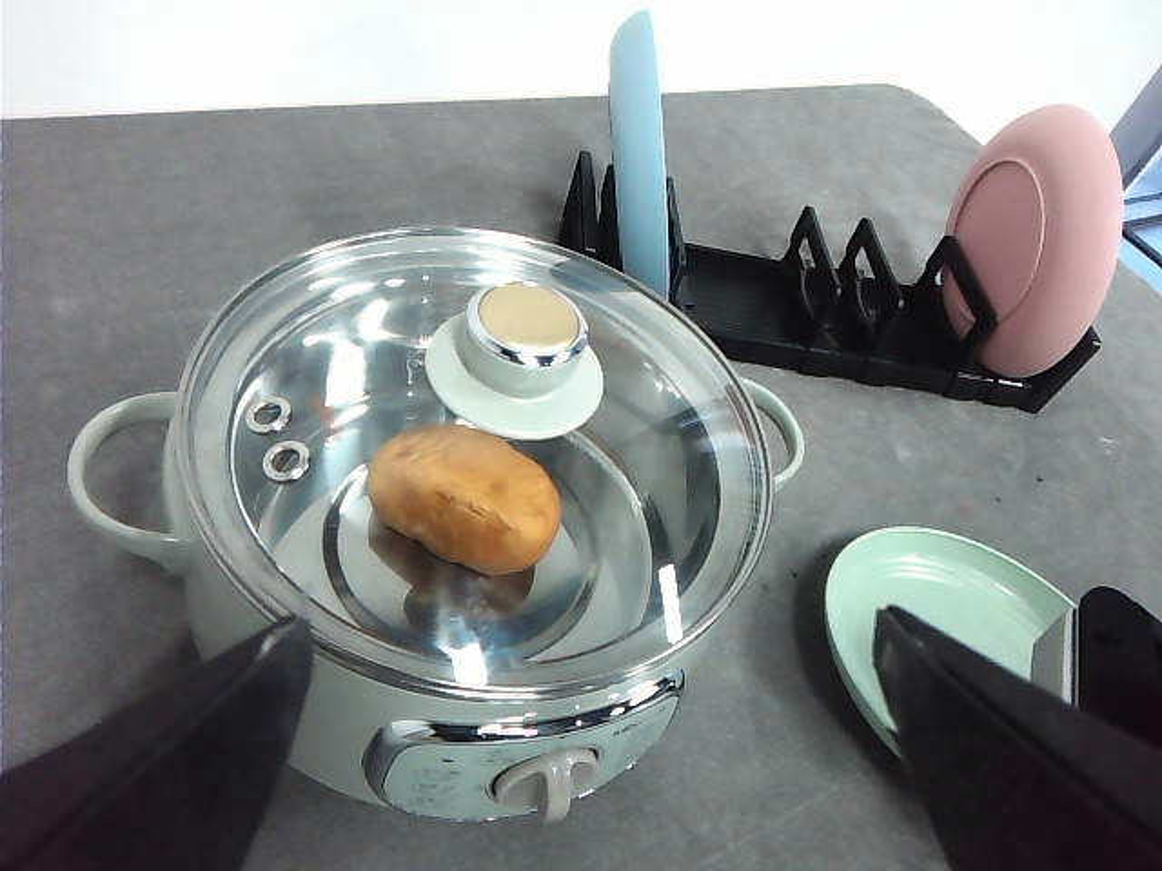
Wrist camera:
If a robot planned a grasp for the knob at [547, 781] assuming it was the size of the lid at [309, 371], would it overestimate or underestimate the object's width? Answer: Overestimate
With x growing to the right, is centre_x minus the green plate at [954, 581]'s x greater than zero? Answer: No
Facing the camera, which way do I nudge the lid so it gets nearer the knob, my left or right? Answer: Left
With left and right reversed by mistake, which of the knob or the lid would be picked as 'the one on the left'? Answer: The knob
